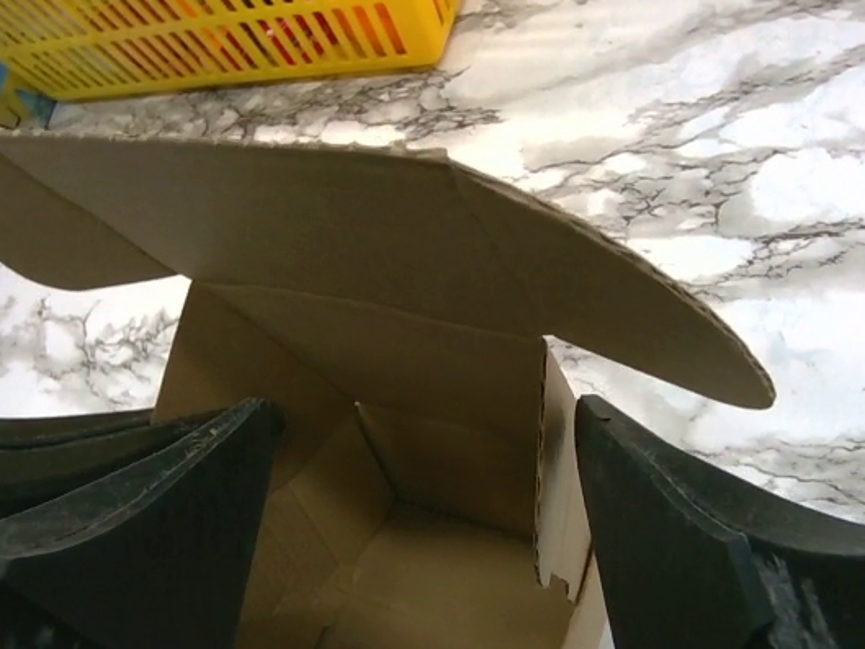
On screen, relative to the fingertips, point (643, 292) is higher.
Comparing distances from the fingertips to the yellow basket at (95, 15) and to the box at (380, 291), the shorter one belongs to the box.
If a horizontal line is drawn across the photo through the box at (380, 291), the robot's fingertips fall below it.
